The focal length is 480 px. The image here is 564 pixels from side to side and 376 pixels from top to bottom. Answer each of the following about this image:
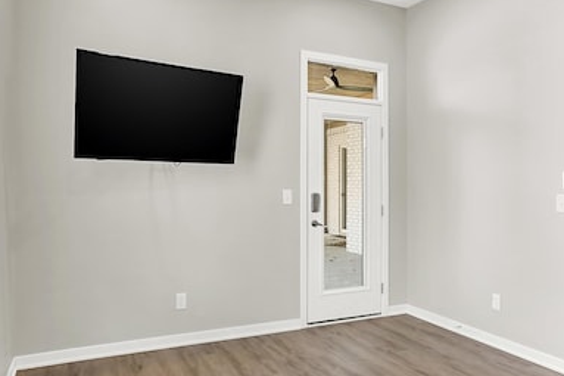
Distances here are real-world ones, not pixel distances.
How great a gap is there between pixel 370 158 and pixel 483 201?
1.18 metres

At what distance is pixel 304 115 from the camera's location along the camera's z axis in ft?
14.1

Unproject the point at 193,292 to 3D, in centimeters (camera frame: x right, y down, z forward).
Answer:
(-70, 84, 391)

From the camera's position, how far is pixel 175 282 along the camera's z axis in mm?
3845

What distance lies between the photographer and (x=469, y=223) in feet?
13.4

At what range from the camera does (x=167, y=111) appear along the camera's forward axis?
3527mm

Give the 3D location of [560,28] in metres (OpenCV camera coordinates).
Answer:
(1.97, -1.13, 3.25)

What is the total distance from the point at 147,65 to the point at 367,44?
87.9 inches

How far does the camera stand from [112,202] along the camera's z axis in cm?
366

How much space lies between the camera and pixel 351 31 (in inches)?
179

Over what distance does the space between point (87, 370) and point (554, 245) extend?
3393 mm

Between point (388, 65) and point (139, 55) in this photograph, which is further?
point (388, 65)

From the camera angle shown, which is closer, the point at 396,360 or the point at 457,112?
the point at 396,360

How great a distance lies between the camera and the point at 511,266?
3648mm

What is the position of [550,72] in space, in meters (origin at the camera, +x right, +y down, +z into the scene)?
(1.94, -0.83, 3.33)

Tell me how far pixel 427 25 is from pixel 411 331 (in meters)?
2.89

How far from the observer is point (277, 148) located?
13.8 ft

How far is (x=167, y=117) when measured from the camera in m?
3.54

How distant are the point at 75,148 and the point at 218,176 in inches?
44.7

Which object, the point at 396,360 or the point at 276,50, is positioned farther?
the point at 276,50

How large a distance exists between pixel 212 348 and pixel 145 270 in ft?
2.66
